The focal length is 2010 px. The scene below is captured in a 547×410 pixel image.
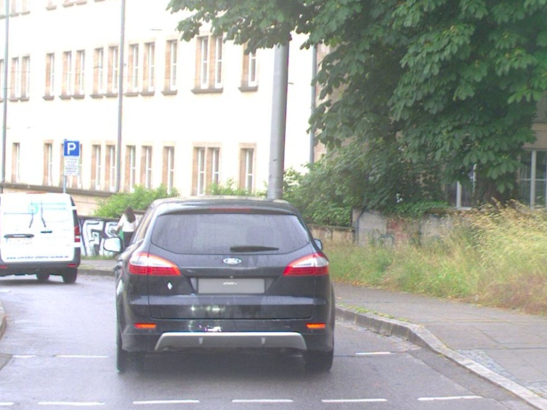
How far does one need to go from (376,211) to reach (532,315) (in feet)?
100

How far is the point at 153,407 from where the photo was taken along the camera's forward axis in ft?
47.5

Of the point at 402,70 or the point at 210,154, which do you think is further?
the point at 210,154

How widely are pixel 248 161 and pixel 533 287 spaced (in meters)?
43.5

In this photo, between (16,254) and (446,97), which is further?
(16,254)

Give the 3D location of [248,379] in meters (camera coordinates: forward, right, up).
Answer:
(16.38, -0.20, -1.41)

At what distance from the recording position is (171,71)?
250ft

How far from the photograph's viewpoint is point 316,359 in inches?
645

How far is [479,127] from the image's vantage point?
34.8 m

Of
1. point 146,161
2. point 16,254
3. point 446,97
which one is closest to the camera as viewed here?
point 446,97

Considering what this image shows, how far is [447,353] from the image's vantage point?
18967 millimetres

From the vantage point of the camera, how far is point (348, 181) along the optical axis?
53142 mm

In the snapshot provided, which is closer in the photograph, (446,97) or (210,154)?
(446,97)

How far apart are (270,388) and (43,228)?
82.1ft

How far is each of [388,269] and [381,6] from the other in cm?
455

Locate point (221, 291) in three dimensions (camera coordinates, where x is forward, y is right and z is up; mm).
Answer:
(15595, -401, -661)

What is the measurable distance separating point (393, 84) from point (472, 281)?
349 inches

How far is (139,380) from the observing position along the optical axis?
53.4 feet

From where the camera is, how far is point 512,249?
3031 centimetres

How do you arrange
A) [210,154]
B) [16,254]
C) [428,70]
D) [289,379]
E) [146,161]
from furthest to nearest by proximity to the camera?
[146,161] > [210,154] > [16,254] > [428,70] > [289,379]

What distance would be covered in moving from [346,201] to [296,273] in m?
38.4

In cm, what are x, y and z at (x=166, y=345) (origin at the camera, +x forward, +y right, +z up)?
(1571, -83, -109)

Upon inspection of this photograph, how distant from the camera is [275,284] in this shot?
15.7 m
